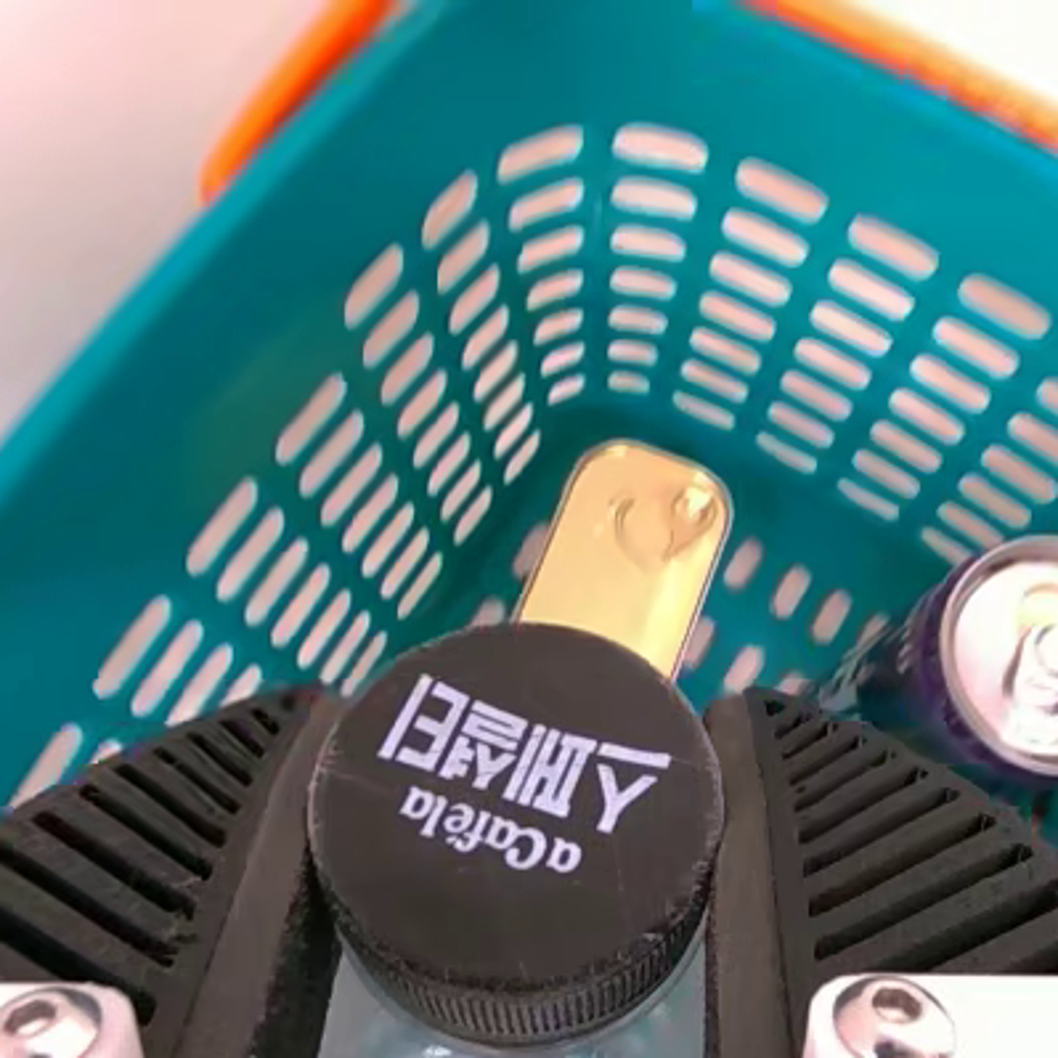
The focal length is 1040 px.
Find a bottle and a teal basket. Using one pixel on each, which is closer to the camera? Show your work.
Bottle: pixel (515, 810), depth ≈ 9.8 cm
Teal basket: pixel (550, 226), depth ≈ 30.0 cm
Depths: 9.8 < 30.0
Closer: bottle
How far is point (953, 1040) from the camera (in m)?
0.065
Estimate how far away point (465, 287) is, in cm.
28.5
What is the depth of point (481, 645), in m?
0.110
